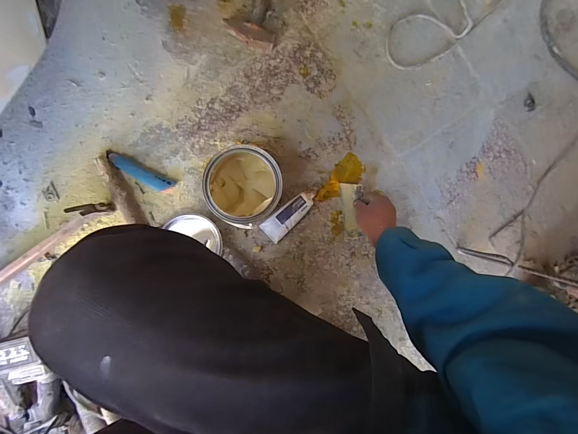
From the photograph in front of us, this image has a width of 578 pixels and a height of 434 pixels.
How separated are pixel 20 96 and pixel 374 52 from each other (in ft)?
2.732

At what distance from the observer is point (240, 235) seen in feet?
2.428

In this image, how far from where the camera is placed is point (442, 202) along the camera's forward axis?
771 mm

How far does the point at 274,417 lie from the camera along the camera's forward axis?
27.2 cm

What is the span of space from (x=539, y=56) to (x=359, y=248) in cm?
67.0

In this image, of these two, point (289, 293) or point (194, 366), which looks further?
point (289, 293)

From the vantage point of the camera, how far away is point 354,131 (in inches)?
30.03

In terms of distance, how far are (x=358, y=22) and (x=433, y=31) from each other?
191 mm

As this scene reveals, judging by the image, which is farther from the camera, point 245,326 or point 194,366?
point 245,326

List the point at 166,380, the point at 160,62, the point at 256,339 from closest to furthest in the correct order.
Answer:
the point at 166,380 → the point at 256,339 → the point at 160,62

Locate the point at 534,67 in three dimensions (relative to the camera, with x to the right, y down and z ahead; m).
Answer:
(0.621, -0.378, 0.793)

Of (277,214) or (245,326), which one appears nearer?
(245,326)

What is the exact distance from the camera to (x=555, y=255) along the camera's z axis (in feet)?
2.557

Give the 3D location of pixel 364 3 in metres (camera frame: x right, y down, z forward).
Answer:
(0.183, -0.519, 0.761)

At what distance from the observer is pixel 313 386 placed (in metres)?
0.292

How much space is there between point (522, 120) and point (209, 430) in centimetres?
93.7

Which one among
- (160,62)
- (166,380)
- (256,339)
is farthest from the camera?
(160,62)

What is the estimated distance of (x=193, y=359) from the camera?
0.834 feet

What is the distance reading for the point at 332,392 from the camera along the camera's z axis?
29.4 centimetres

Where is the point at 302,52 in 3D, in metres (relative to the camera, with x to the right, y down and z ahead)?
(0.033, -0.394, 0.751)

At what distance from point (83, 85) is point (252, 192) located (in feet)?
1.525

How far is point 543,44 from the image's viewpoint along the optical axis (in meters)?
0.790

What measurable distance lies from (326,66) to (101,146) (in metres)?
0.558
